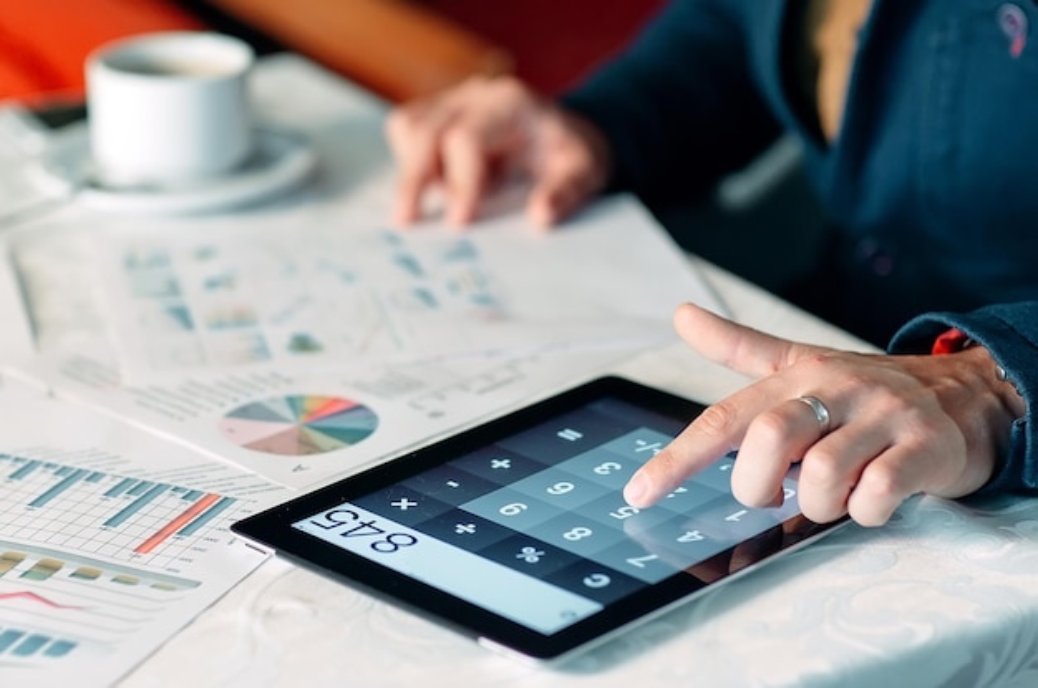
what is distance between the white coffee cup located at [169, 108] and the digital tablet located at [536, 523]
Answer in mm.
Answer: roughly 503 millimetres
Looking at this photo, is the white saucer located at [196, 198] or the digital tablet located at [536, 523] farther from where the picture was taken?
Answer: the white saucer
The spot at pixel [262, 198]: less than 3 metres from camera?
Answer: yep
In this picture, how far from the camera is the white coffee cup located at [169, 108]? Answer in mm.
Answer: roughly 1402 millimetres
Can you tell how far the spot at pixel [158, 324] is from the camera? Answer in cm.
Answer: roughly 124 centimetres
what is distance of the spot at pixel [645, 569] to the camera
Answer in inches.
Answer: roughly 38 inches
